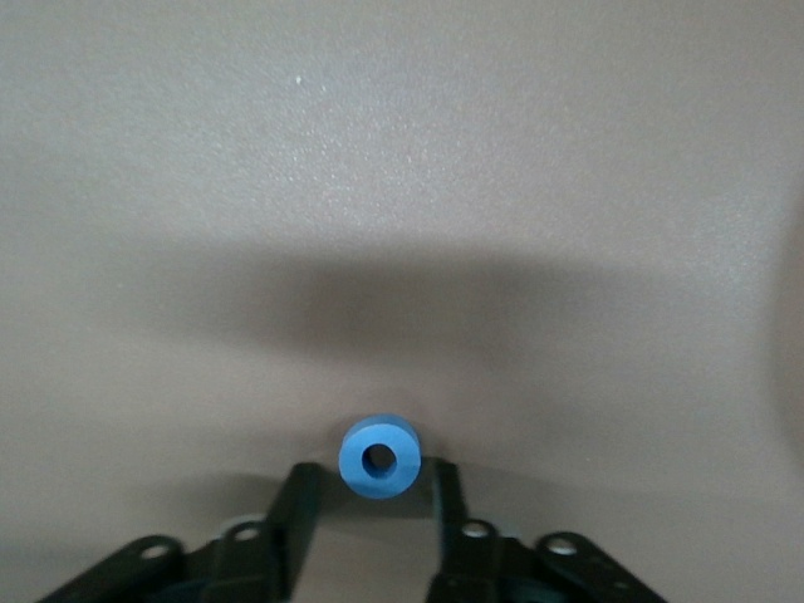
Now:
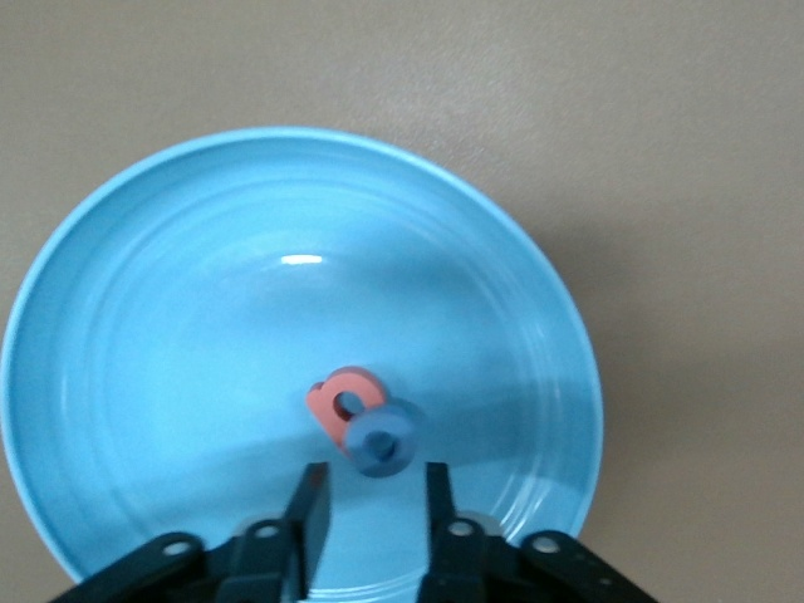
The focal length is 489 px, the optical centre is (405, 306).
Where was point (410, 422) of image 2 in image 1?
moved
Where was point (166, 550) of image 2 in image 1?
on the gripper
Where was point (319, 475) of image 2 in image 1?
on the gripper
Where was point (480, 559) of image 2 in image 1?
on the gripper
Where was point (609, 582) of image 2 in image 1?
on the gripper
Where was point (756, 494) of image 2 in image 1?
out of view
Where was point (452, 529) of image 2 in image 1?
on the gripper
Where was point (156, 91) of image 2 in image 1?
out of view
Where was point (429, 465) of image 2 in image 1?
on the gripper
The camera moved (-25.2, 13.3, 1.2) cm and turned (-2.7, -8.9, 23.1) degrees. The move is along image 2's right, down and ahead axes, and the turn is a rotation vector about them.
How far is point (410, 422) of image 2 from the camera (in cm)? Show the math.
In image 1: it moved, so can't triangulate
Estimated depth ≈ 15.9 cm
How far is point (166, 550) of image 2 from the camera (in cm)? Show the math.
In image 1: it moves with the camera, so can't triangulate
Estimated depth ≈ 10.7 cm
